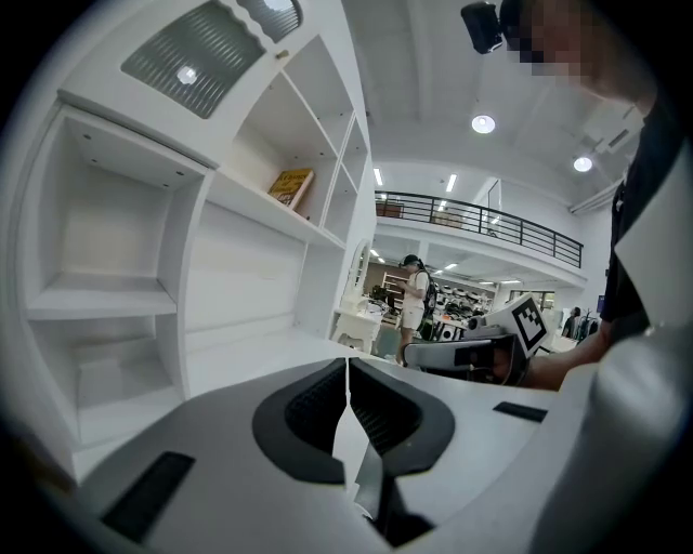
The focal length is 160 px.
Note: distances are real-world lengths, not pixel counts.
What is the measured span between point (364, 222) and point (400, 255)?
11.378 feet

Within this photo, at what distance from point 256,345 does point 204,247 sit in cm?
43.2

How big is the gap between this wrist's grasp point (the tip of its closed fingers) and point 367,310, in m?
1.804

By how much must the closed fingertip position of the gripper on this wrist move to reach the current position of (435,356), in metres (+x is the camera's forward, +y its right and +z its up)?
(0.047, 0.091, -0.033)

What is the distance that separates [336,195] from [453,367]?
3.119 feet

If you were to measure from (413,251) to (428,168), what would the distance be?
2692mm

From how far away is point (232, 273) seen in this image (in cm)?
54.0

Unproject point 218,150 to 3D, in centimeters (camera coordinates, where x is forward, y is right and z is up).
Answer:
(19.4, -21.7, 21.8)

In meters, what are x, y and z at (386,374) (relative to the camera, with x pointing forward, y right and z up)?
(0.081, 0.022, -0.053)

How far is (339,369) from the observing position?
0.314 feet

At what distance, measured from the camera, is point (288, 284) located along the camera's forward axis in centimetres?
86.4

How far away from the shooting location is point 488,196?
3963 mm

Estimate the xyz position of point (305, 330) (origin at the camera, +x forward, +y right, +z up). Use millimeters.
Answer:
(924, -231, -307)

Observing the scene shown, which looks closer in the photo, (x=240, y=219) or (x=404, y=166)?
(x=240, y=219)

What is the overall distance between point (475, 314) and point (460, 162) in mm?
4295

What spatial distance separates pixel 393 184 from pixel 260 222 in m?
5.405

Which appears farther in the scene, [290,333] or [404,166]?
[404,166]

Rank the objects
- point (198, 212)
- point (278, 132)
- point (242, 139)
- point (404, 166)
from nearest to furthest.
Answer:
point (198, 212) → point (242, 139) → point (278, 132) → point (404, 166)

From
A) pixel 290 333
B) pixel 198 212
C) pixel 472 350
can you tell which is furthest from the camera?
pixel 290 333

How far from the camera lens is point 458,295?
369.4 centimetres

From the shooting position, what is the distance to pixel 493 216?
347.8 centimetres

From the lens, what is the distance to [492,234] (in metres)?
3.519

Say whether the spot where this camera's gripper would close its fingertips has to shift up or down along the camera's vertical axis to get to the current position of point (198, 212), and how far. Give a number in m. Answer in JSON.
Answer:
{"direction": "up", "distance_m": 0.167}

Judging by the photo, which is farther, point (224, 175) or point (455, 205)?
point (455, 205)

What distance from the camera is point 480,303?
349.3cm

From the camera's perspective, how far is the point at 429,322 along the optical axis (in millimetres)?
2061

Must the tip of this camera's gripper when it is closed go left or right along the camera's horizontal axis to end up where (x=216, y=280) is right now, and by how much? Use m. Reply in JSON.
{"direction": "left", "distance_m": 0.456}
